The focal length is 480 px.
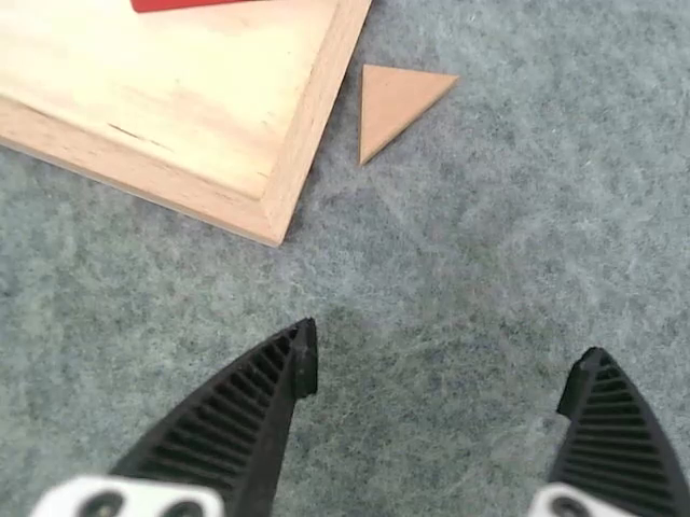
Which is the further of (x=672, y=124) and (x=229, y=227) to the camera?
(x=672, y=124)

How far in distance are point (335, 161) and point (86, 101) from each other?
0.08 metres

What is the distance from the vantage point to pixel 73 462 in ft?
0.43

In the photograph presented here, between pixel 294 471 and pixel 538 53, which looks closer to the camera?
pixel 294 471

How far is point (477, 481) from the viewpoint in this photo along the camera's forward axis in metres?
0.16

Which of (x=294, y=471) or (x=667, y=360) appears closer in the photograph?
(x=294, y=471)

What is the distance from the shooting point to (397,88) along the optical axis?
6.69 inches

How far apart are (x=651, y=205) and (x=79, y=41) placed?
0.22 meters

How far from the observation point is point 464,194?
17.9 cm

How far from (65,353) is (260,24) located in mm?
119

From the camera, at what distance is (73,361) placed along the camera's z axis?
13.6cm

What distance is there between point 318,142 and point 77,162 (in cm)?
6.9

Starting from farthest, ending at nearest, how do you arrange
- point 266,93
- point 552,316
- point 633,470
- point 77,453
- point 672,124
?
point 672,124, point 552,316, point 266,93, point 77,453, point 633,470

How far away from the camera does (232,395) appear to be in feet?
0.33

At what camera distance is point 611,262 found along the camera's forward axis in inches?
7.61

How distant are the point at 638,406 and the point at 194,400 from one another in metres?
0.09

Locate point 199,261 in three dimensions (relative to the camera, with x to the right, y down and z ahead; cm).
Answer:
(-4.8, 0.1, 15.0)

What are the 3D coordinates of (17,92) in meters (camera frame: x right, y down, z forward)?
(-0.097, -0.048, 0.138)

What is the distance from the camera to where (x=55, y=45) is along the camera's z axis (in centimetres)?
14.3

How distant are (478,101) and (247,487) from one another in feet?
0.52

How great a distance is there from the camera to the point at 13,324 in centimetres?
13.3

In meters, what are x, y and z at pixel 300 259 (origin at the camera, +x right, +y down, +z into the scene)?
(-0.019, 0.000, 0.159)

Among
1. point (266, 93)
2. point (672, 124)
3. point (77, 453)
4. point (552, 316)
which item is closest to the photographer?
point (77, 453)
